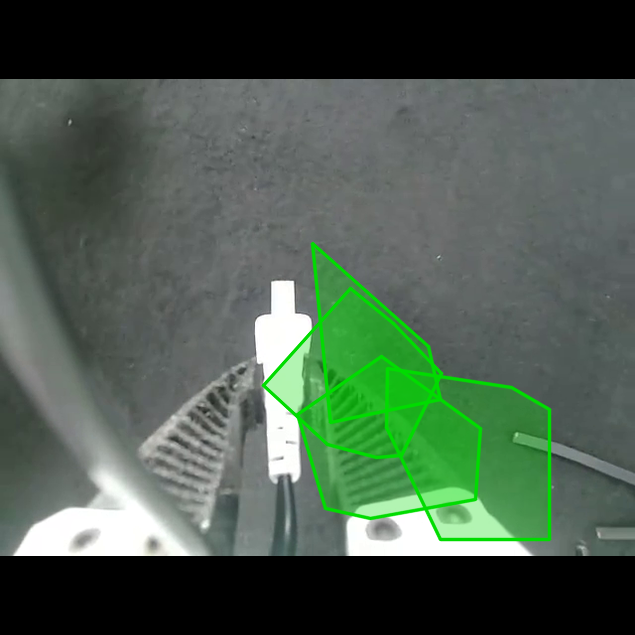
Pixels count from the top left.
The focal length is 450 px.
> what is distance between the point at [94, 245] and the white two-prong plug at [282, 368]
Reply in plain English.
The real-world distance between the point at [94, 245] and the white two-prong plug at [282, 368] is approximately 11.4 cm.
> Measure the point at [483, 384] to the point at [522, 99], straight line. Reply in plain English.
The segment joining the point at [483, 384] and the point at [522, 99] has a length of 12.9 cm.
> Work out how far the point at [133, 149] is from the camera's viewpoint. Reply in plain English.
The camera's distance to the point at [133, 149] comes out to 19.7 cm.
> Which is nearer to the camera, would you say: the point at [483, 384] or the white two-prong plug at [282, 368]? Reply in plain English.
When the point at [483, 384] and the white two-prong plug at [282, 368] are compared by distance to the camera, the closer is the white two-prong plug at [282, 368].
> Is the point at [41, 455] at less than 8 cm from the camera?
No
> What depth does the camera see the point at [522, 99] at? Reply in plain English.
From where the picture was taken, the point at [522, 99] is about 20.4 cm away.
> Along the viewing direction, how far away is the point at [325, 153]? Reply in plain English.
The range from the camera to the point at [325, 153] is 19.9 cm.
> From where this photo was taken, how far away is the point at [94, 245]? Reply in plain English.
The point at [94, 245] lies at roughly 19.1 cm from the camera.
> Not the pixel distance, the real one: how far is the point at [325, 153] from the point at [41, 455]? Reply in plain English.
The distance separating the point at [325, 153] and the point at [41, 455] is roughly 17.2 cm.
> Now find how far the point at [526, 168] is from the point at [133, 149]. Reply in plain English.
The distance from the point at [133, 149] to the point at [526, 168] is 17.3 cm.
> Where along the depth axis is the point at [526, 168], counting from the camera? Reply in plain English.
The point at [526, 168] appears at a camera distance of 20.1 cm.
